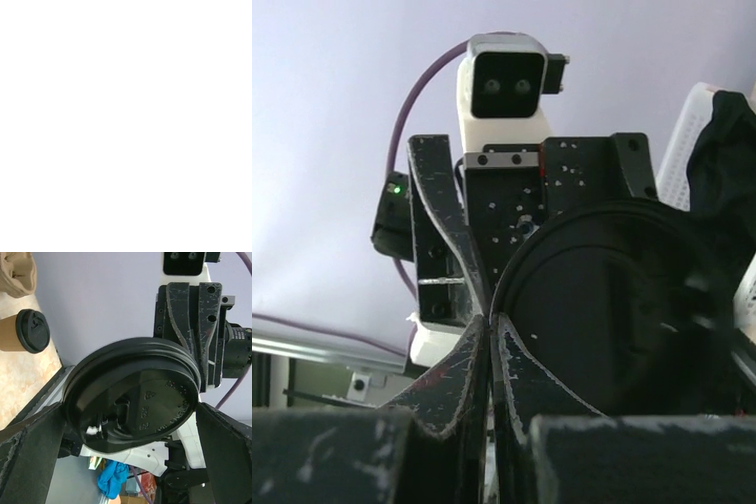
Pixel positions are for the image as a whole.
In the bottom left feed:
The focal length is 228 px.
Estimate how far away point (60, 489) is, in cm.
64.7
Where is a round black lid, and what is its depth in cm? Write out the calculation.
Pixel: (135, 399)
Edges: (64, 413), (199, 372)
Apparent size = sqrt((199 - 64)^2 + (413 - 372)^2) = 141 px
Actual size: about 8.3 cm
Distance = focal length * actual size / apparent size = 228 * 8.3 / 141 = 13.4 cm
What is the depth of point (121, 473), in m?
0.946
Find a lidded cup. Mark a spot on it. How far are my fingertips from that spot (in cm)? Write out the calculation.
Where the fingertips would meet: pixel (129, 407), depth: about 14.9 cm
Lidded cup: pixel (16, 331), depth: about 42.5 cm
Ahead = object depth - fingertip depth = 42.5 - 14.9 = 27.6 cm
Right of the fingertips: about -21.3 cm
Down from the fingertips: about -10.6 cm
Total distance = sqrt(ahead^2 + right^2 + down^2) = sqrt(27.6^2 + (-21.3)^2 + (-10.6)^2) = 36.4 cm
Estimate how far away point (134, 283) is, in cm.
63.7
